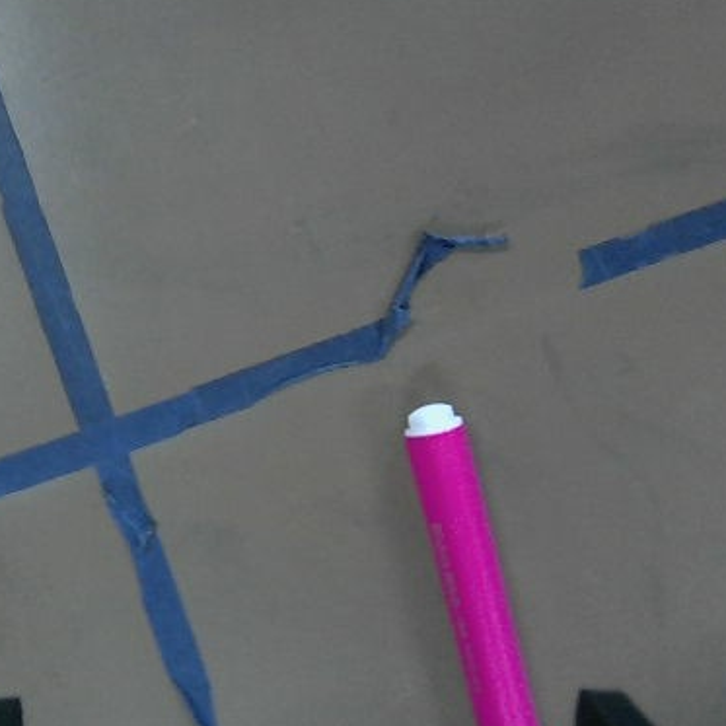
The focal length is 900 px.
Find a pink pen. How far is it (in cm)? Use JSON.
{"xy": [450, 493], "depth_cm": 23.2}
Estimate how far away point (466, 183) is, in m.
0.240
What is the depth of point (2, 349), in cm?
23.7
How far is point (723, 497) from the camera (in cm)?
24.4
